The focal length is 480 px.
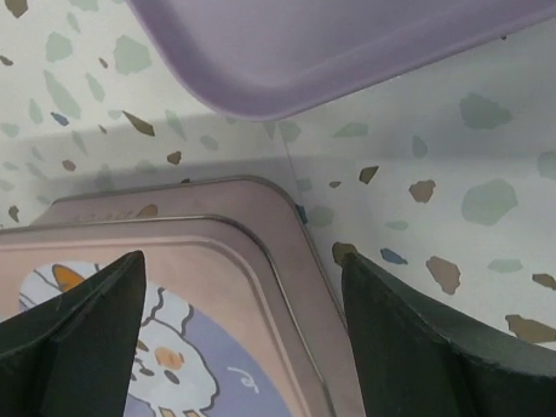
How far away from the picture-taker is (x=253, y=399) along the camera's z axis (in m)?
0.201

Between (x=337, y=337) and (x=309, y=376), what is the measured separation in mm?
39

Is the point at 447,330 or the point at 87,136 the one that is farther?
the point at 87,136

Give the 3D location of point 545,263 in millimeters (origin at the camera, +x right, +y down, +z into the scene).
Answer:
(96, 20, 176)

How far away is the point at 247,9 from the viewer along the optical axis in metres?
0.159

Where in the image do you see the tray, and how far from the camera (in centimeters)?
(360, 6), 14.4 centimeters

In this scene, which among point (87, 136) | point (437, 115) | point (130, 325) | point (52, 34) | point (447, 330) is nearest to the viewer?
point (447, 330)

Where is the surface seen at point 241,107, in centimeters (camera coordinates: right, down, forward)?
(-1.4, -3.8, 17.7)

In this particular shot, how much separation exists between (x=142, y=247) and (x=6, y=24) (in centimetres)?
13.4

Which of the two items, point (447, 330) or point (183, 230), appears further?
point (183, 230)

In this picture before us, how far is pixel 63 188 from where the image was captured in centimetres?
27.9

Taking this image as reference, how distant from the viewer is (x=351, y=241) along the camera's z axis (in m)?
0.209

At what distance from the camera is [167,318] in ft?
0.634

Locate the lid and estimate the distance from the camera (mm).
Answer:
(213, 346), 191 mm

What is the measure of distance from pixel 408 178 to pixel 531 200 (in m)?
0.040

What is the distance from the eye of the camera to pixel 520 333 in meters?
0.201

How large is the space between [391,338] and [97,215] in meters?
0.180

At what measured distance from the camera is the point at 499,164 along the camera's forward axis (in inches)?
6.31

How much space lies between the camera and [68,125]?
0.240 metres
